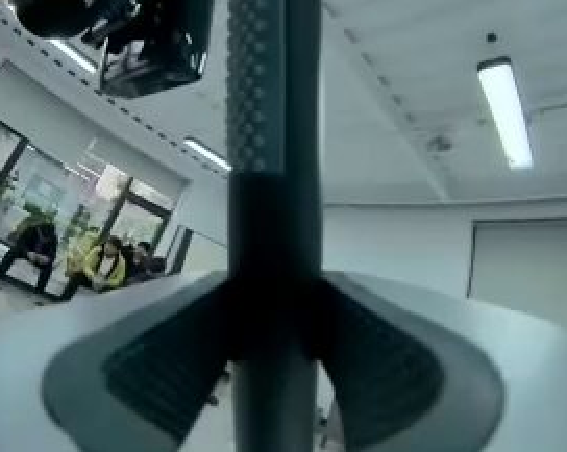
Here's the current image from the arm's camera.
Query: How much is the distance from the surface at (57, 280) to the surface at (540, 213)? Roughly is fine. Spell it out.
Result: Nineteen feet
Query: How much distance separates the camera from the surface at (59, 190)? Roughly is fine. Spell it out.
Result: Thirteen feet
Query: How far is it from the surface at (53, 255) over to the surface at (472, 230)? Roughly is fine. Spell it out.
Result: Sixteen feet
